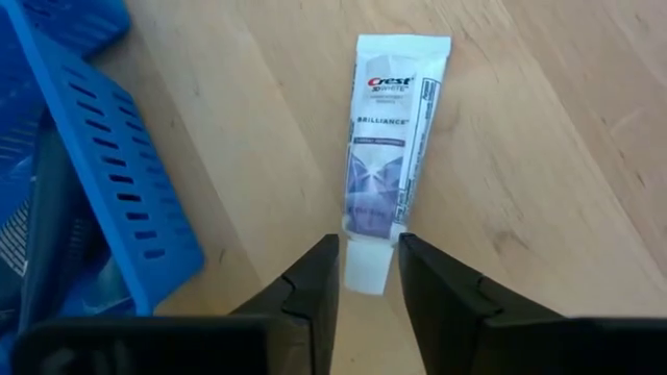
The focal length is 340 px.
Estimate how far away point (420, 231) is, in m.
0.14
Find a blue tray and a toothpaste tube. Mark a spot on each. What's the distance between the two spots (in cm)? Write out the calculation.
Blue tray: pixel (109, 198), depth ≈ 10.1 cm
Toothpaste tube: pixel (388, 148), depth ≈ 12.3 cm
Offset in the image plane ≈ 8.9 cm
Depth offset = 12.3 - 10.1 = 2.2 cm
Total distance = sqrt(offset in the image plane^2 + depth offset^2) = sqrt(8.9^2 + 2.2^2) = 9.2 cm
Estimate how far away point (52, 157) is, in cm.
12.5
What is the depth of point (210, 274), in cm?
15.2
